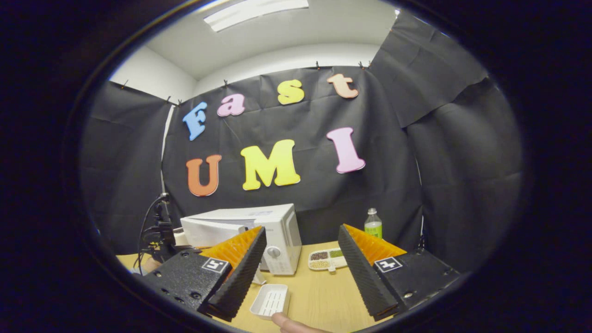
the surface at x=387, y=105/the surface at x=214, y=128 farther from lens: the surface at x=214, y=128
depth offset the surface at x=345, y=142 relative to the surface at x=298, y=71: -0.143 meters
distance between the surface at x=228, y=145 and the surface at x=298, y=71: 0.856 meters
